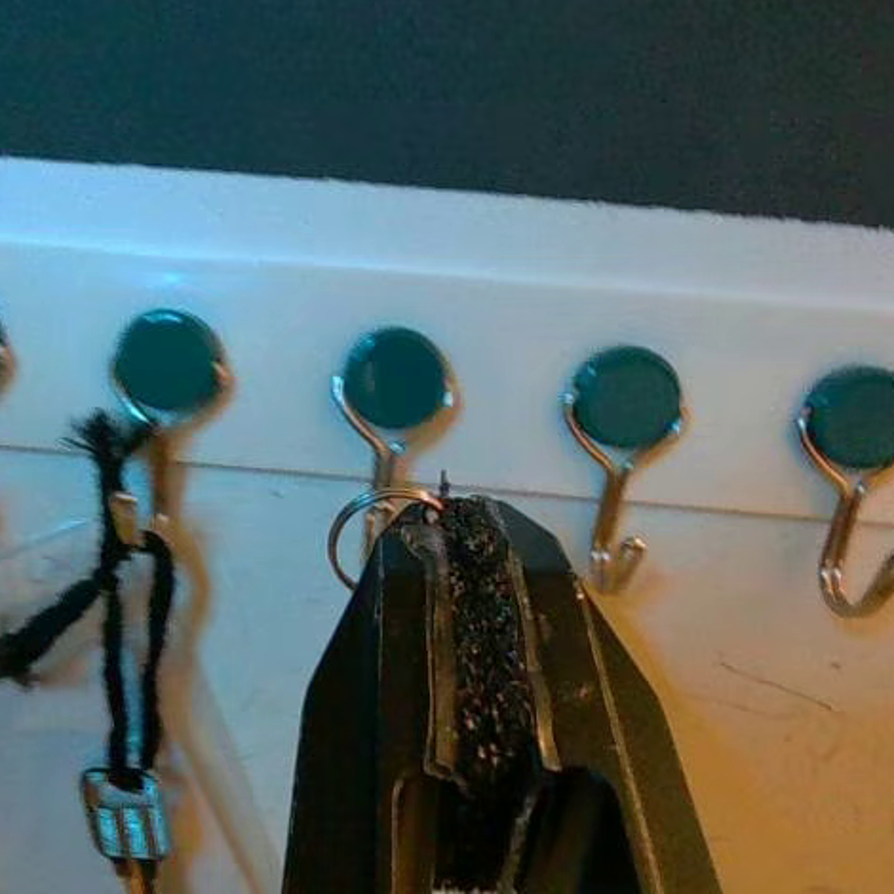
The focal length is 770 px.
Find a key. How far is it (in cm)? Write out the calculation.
Location: (128, 822)
Edge pixels: (91, 837), (166, 822)
Size in pixels = √((166 - 91)² + (837 - 822)²) = 76 px
True size ≈ 1.4 cm
Distance = focal length · true size / size in pixels = 770 · 1.4 / 76 = 14.2 cm
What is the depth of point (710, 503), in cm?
13.9
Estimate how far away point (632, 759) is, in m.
0.069
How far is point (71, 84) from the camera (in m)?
0.141
